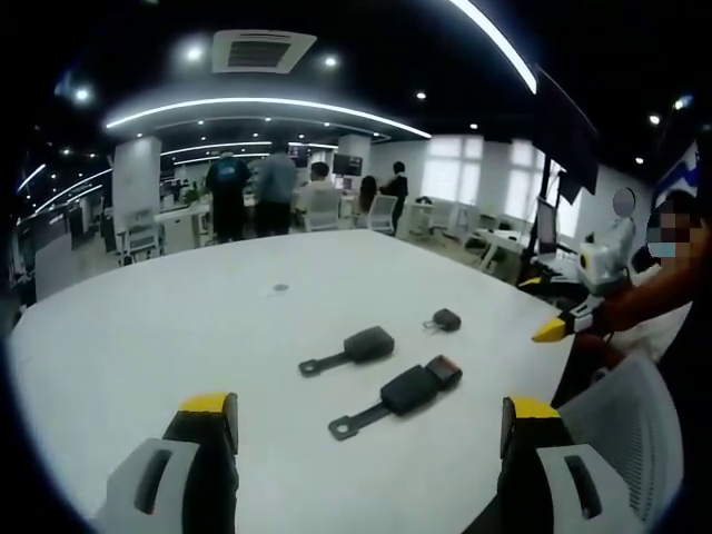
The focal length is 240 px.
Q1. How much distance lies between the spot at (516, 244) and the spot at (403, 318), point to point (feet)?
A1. 6.6 ft

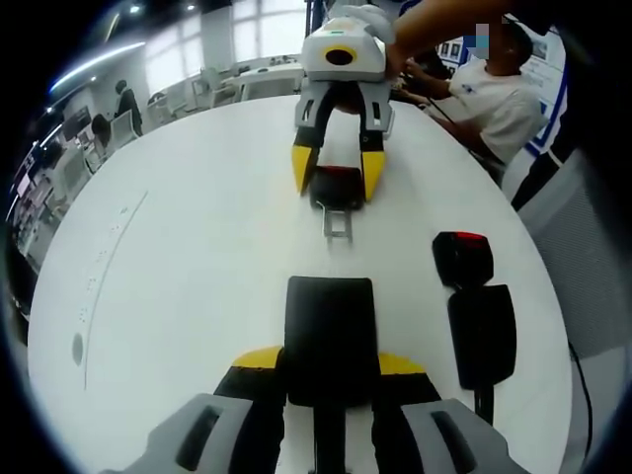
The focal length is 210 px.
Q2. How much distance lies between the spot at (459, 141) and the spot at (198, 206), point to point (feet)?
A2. 2.7 ft

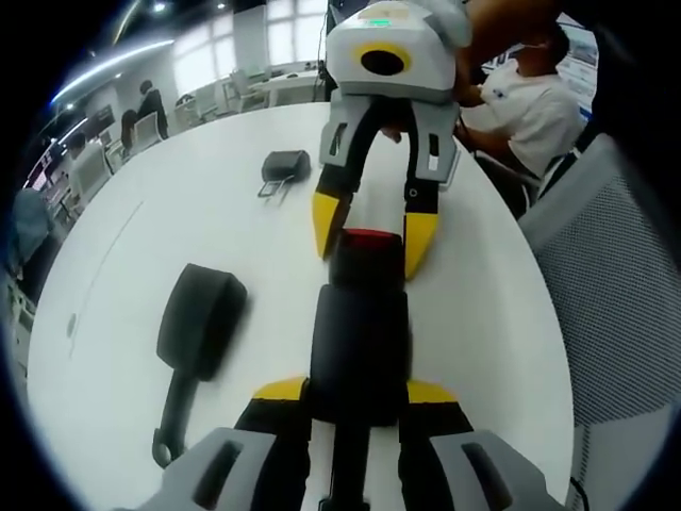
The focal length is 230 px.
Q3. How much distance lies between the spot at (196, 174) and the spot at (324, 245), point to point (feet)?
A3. 0.9 ft

